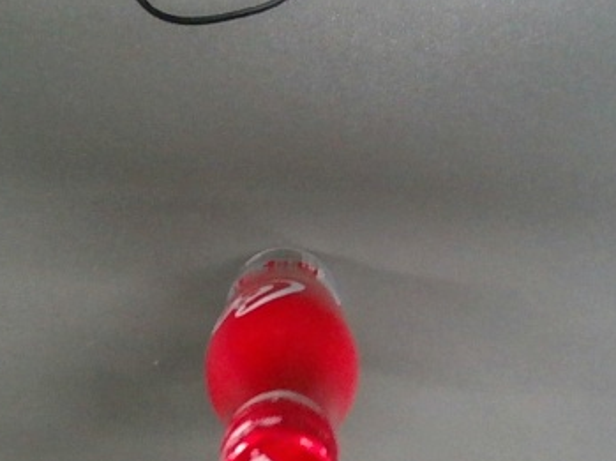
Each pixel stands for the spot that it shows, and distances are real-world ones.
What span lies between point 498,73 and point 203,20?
136 millimetres

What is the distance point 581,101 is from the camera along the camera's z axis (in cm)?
32.0

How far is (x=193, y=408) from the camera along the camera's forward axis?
1.080ft

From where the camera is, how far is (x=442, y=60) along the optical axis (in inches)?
12.39

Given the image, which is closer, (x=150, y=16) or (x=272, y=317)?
(x=272, y=317)

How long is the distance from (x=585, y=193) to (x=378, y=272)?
10.5 centimetres

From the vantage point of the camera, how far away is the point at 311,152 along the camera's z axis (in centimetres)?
31.7

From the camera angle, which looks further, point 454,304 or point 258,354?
point 454,304

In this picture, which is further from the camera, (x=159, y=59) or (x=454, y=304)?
(x=454, y=304)

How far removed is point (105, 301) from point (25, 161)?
0.074 metres

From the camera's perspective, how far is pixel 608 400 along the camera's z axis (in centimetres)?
33.9

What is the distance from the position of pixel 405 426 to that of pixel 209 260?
127mm

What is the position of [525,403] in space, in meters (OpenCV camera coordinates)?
(0.108, 0.086, 0.337)

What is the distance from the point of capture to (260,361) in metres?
0.199

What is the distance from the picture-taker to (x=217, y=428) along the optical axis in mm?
331

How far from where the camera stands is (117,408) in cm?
32.8

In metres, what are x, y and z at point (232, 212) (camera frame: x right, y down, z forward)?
(-0.036, -0.008, 0.319)

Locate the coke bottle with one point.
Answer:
[281,403]
